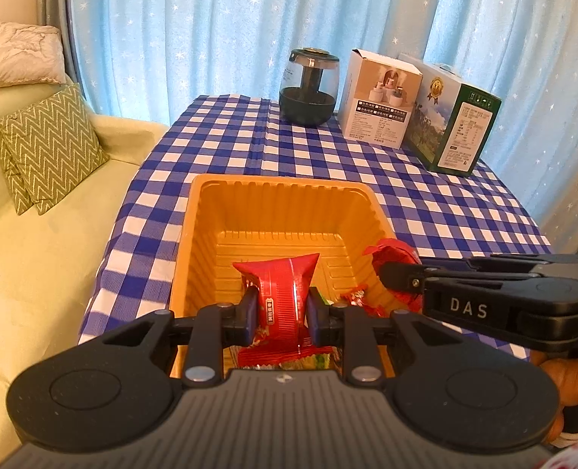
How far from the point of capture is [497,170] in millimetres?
812

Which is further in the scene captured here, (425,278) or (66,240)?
(66,240)

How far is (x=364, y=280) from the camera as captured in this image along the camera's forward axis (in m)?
0.305

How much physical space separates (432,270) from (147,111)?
119.7 cm

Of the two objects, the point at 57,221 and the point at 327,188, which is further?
the point at 57,221

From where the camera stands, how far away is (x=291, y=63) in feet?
1.684

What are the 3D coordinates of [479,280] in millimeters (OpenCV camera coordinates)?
(92, 23, 114)

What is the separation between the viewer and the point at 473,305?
103 mm

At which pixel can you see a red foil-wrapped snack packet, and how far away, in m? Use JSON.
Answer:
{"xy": [282, 287], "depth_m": 0.141}

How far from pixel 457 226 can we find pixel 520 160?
679 mm

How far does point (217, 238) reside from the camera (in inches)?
12.92

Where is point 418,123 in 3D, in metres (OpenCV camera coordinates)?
(0.291, -0.244, 0.552)

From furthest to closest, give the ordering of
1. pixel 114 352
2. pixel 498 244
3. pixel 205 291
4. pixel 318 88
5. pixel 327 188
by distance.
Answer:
1. pixel 318 88
2. pixel 498 244
3. pixel 327 188
4. pixel 205 291
5. pixel 114 352

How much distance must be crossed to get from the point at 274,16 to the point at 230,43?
174mm

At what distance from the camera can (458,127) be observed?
0.459m

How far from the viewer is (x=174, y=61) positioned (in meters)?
0.802

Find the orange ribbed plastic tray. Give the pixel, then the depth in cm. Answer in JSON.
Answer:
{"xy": [208, 249], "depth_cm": 28.4}

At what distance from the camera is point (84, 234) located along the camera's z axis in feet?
2.297

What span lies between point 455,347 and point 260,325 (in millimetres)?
92
